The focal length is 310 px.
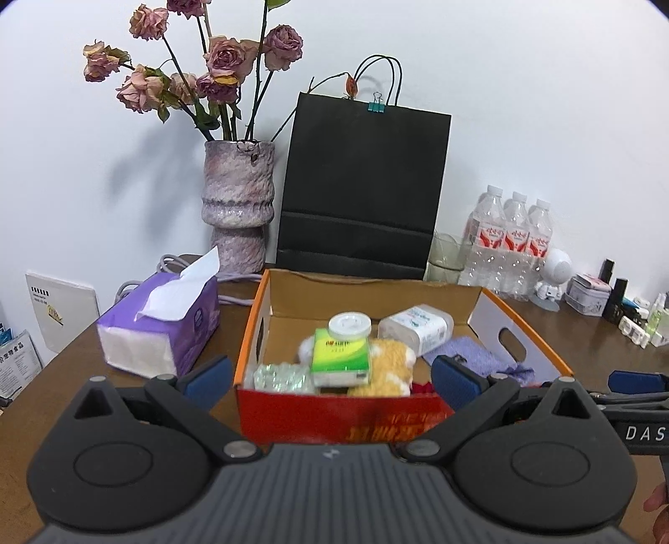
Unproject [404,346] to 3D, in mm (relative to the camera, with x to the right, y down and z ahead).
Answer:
(70, 64, 298)

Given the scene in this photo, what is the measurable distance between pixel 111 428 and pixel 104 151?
0.796 metres

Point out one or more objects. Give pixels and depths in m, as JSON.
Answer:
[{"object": "green tissue pack", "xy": [341, 356], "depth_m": 0.262}, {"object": "purple tissue pack", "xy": [161, 324], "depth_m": 0.259}, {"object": "white-capped jar", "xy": [349, 324], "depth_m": 0.291}]

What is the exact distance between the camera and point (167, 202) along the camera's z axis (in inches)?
24.03

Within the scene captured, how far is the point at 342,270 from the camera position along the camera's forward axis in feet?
1.722

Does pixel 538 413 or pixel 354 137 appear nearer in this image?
pixel 538 413

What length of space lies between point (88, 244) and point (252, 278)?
0.551 meters

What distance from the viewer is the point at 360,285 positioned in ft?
1.393

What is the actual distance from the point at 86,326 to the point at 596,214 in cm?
147.6

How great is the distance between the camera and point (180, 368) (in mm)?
279

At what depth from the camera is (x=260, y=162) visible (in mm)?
477

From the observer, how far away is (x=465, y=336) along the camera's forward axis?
0.425 metres

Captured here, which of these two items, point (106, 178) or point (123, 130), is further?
point (106, 178)

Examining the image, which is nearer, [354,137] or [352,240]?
[354,137]

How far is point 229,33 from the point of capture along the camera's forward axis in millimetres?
458

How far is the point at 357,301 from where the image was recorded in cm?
43.5

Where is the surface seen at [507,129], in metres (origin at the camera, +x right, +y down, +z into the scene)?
(0.357, -0.312, 0.514)

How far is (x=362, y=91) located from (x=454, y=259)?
37.2 cm
